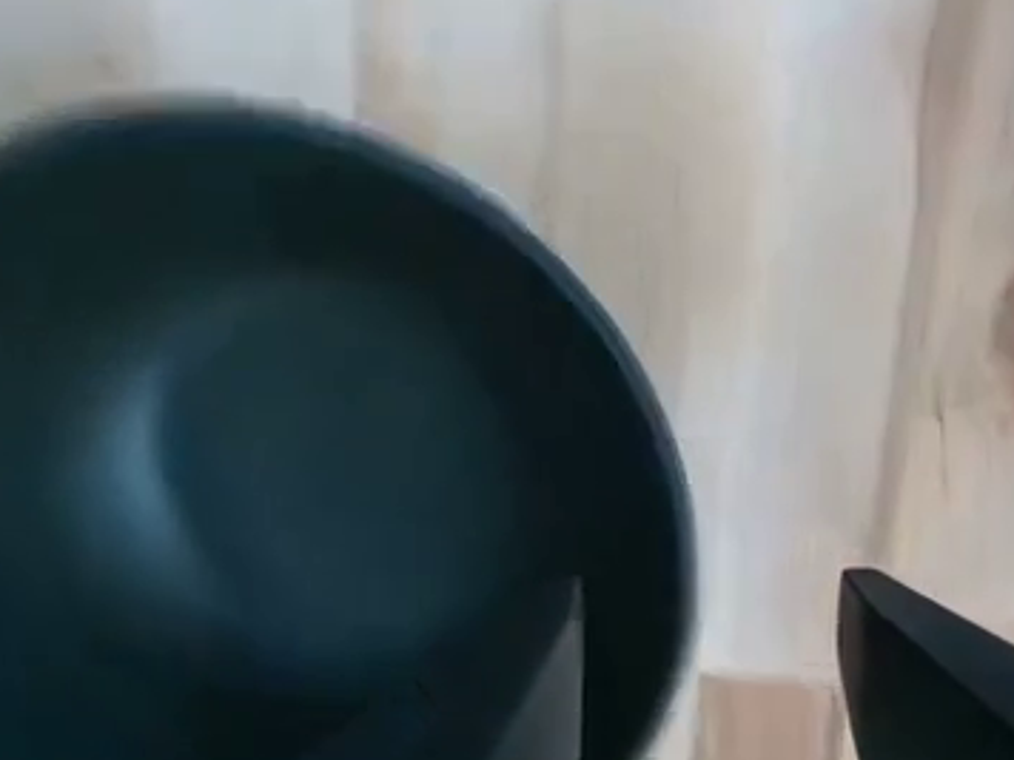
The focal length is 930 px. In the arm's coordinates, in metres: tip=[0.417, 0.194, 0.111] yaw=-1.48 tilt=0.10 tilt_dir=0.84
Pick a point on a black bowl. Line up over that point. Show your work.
Black bowl: pixel (223, 479)
Where the gripper would land: (712, 380)
Offset right in the image ~ -0.113 m
Offset up in the image ~ -0.018 m
Image right, in the arm's axes = (cos(yaw), sin(yaw)) = (cos(-1.48), sin(-1.48)) = (0.091, -0.996)
Image up, in the arm's axes = (-sin(yaw), cos(yaw)) = (0.996, 0.091)
Move = offset right * image right + offset up * image up = -0.113 * (0.091, -0.996) + (-0.018) * (0.996, 0.091) = (-0.028, 0.111) m
Target = tip + move = (0.417, 0.194) + (-0.028, 0.111) = (0.389, 0.305) m
Length of the move = sqrt((-0.028)**2 + 0.111**2) = 0.114 m
Lined up to begin with (within 0.02 m)? 0.114 >= 0.02, so no
